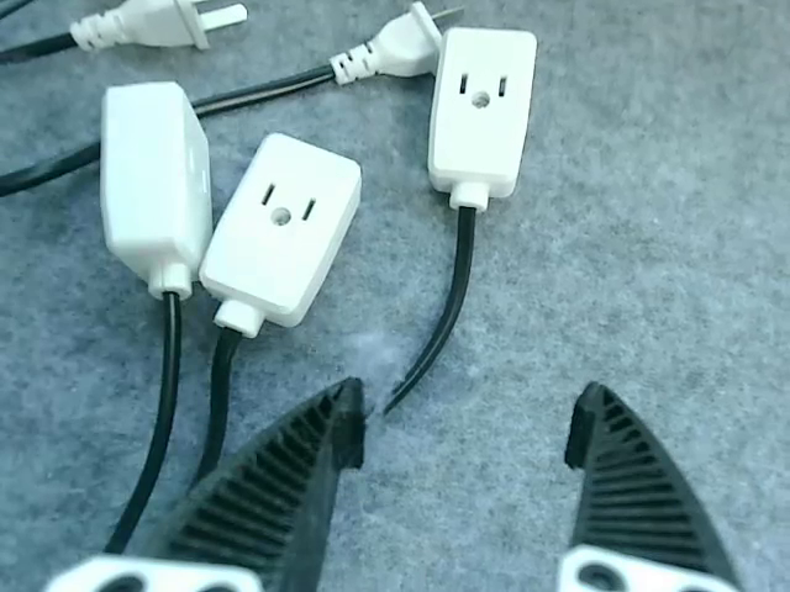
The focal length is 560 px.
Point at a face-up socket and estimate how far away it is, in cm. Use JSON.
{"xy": [282, 228], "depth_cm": 14.9}
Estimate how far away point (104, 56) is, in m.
0.181
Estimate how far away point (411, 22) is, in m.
0.189
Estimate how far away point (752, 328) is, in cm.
18.2
